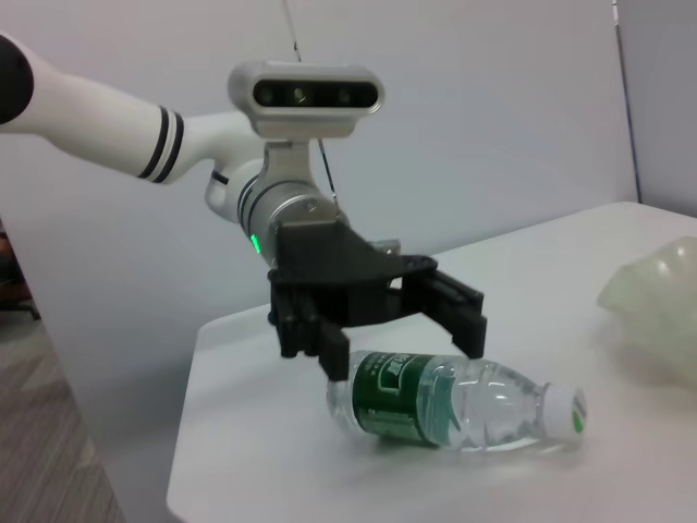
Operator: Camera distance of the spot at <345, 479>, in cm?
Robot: 44 cm
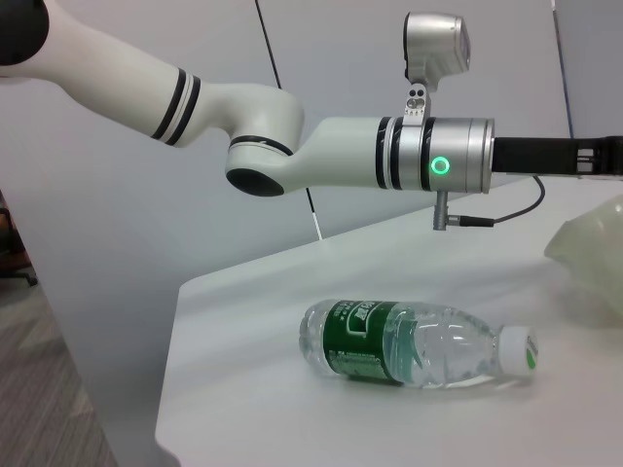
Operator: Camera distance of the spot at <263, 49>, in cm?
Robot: 79 cm
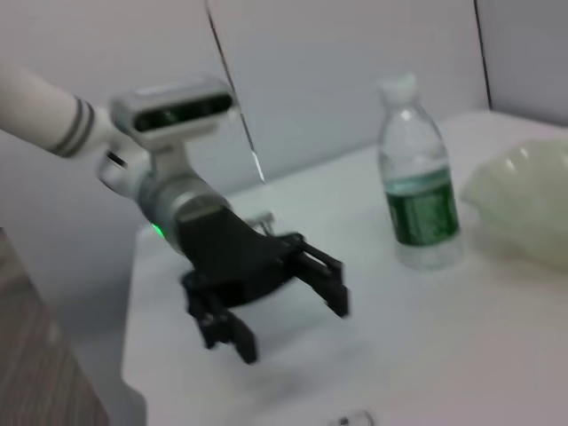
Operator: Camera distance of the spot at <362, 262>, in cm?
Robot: 54 cm
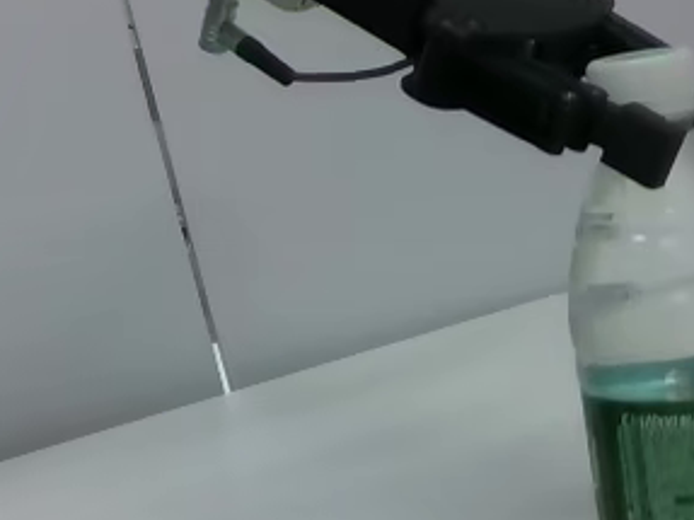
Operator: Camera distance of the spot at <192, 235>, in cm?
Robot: 88 cm
